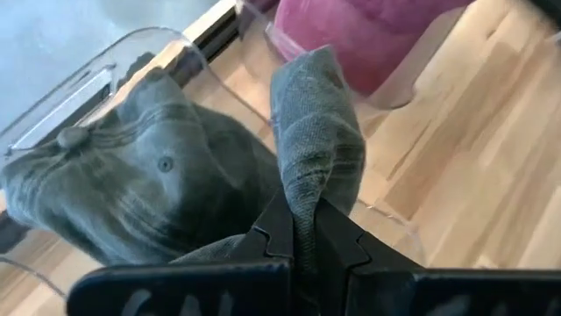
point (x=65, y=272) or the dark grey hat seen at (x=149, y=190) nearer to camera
dark grey hat seen at (x=149, y=190)
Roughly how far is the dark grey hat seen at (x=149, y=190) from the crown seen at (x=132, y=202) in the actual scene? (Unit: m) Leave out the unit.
0.011
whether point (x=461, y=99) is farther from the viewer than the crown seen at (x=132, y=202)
yep
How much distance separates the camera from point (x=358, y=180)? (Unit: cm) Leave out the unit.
11.1
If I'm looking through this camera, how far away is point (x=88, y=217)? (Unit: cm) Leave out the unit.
15.4
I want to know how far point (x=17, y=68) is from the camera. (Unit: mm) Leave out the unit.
1058
